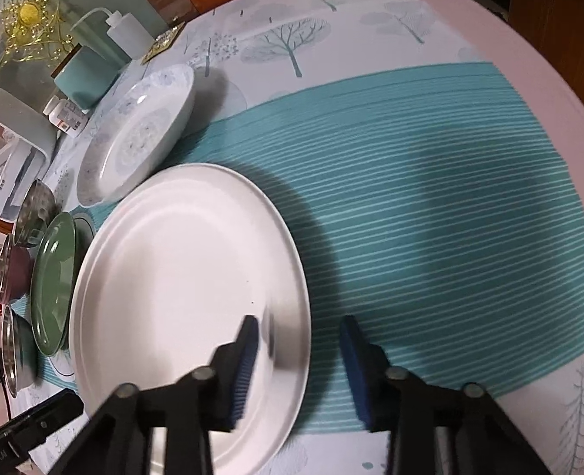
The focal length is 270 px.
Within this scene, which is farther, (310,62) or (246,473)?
(310,62)

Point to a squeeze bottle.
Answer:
[123, 32]

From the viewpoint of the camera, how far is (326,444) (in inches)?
4.25

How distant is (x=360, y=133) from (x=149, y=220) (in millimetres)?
167

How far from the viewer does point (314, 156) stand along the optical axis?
0.164 meters

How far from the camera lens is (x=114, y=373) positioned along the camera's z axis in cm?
15.9

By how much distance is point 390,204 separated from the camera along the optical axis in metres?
0.138

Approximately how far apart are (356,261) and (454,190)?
71 mm

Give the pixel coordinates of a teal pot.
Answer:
[84,75]

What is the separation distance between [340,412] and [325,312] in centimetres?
5.4

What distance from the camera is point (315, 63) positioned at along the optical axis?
7.72 inches

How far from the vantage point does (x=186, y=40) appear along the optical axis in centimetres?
32.3

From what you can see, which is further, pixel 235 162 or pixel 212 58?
pixel 212 58

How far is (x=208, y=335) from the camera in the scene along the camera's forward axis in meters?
0.144

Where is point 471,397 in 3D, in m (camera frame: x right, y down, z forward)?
(0.055, 0.048, 0.057)

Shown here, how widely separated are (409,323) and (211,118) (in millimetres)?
219

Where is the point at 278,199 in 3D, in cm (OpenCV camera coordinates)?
(-0.8, -2.3, 16.2)

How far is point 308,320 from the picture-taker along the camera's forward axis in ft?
0.368

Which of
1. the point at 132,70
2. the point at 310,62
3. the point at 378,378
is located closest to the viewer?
the point at 378,378
